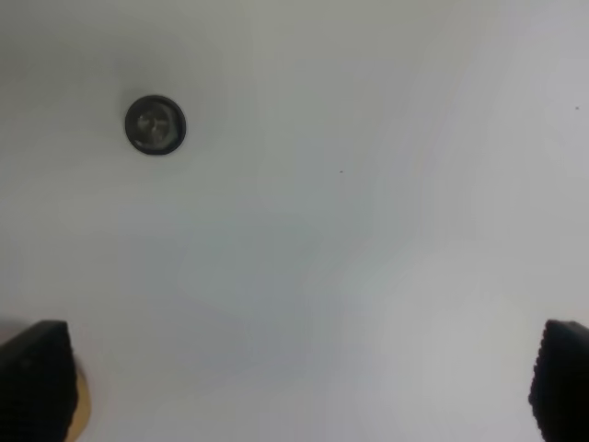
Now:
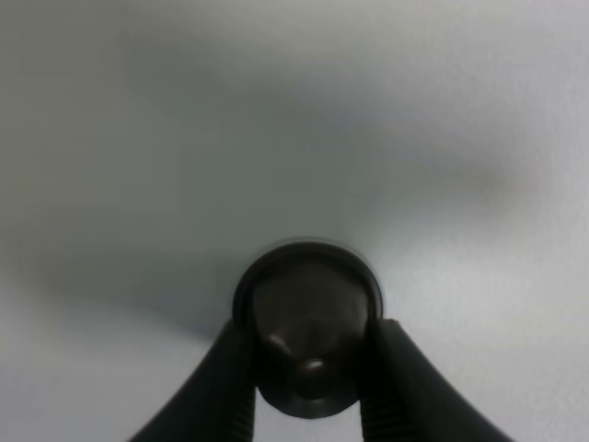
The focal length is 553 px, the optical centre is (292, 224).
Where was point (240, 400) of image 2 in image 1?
on the gripper
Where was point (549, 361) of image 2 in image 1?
[268, 142]
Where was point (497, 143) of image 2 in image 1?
[224, 57]
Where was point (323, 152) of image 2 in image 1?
[162, 69]
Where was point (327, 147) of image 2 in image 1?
[163, 67]
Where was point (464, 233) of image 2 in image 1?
[221, 93]
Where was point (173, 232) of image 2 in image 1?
[111, 108]
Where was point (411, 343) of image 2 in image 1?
on the gripper
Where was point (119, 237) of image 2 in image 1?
[91, 113]
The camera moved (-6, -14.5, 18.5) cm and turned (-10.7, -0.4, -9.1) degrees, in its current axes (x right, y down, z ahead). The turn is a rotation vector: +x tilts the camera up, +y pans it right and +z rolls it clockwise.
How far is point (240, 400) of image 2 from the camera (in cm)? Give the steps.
Match in image 1: it moves with the camera, so can't triangulate
Estimated depth ≈ 9.2 cm
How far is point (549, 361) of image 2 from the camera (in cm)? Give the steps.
Match in image 1: (268, 142)
Lens distortion: small
Without the rotation = (268, 142) rotated by (10.7, 0.4, 9.1) degrees = (293, 30)
Parallax in y = 30 - 361 = -331 px
Pixels from centre = 30 - 224 = -194 px
Depth = (focal length × move down - pixels from centre × move ahead) / parallax = (553 × (-14.5) - (-194) × 18.5) / (-331) = (-8018.5 - (-3589)) / (-331) = -4429.5 / (-331) = 13.4 cm
